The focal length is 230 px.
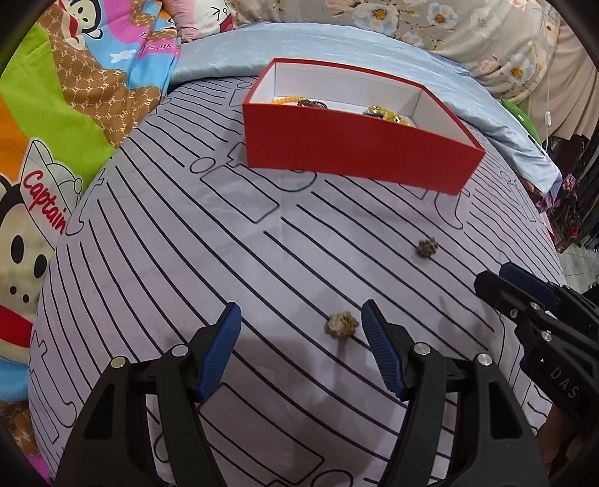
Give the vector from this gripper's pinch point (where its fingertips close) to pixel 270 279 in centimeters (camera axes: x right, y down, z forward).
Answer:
(-1.9, -1.1, 2.0)

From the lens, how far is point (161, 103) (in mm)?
292

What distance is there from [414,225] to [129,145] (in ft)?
1.126

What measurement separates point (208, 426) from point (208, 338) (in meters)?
0.073

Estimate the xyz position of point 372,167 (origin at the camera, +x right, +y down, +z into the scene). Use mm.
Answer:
(66, -69, 195)

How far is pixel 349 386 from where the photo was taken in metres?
0.116

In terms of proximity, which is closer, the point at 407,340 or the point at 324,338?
the point at 407,340

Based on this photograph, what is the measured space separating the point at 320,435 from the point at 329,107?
0.359 metres

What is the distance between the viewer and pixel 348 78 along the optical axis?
0.873ft

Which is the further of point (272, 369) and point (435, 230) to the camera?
point (435, 230)

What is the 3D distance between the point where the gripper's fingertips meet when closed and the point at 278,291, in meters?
0.021

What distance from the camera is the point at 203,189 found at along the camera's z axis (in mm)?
185

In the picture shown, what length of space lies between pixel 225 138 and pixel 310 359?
23.0 centimetres

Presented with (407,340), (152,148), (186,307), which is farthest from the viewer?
(152,148)

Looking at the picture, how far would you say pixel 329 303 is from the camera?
0.476 ft

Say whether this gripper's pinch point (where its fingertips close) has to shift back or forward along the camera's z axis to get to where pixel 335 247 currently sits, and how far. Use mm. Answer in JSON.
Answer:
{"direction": "forward", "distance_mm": 36}

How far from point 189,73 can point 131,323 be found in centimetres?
43.8

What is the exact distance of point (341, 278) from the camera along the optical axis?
15.5 centimetres

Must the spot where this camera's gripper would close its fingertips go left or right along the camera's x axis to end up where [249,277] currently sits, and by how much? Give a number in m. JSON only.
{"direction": "left", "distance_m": 0.033}

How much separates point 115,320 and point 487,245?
0.337 m

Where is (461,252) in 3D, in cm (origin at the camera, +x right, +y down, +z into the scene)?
(14.8, 0.9, 17.4)

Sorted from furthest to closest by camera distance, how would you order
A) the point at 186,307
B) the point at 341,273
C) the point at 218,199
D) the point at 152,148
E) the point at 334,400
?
1. the point at 152,148
2. the point at 218,199
3. the point at 341,273
4. the point at 186,307
5. the point at 334,400

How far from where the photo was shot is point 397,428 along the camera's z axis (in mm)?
99

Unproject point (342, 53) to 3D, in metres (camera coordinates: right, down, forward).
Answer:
(0.105, -0.463, 0.415)

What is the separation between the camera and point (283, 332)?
0.133 metres

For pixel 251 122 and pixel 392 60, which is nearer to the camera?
pixel 251 122

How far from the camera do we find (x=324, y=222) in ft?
0.583
